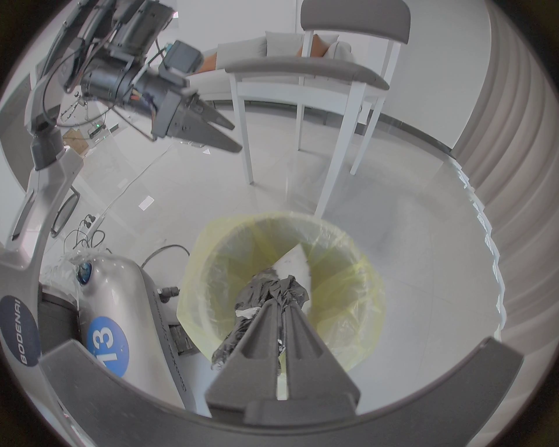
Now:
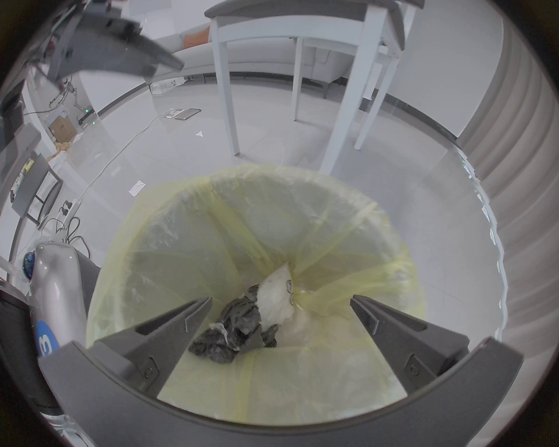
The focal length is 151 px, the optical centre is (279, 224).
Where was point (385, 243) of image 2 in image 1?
[351, 254]
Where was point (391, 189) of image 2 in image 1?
[382, 208]
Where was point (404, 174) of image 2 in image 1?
[395, 193]
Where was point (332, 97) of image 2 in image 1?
[331, 124]
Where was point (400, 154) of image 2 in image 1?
[393, 174]
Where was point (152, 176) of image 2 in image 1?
[176, 200]
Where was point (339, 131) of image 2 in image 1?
[332, 172]
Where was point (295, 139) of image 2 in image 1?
[299, 168]
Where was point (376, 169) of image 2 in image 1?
[369, 191]
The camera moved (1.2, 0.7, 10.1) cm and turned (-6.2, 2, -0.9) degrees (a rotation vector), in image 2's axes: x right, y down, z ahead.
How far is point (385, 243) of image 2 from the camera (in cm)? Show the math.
Match in image 1: (351, 254)
Lens distortion: too large to triangulate
Depth ≈ 9.7 cm
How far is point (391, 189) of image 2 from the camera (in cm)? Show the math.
Match in image 1: (382, 208)
Lens distortion: too large to triangulate
Depth ≈ 47.2 cm
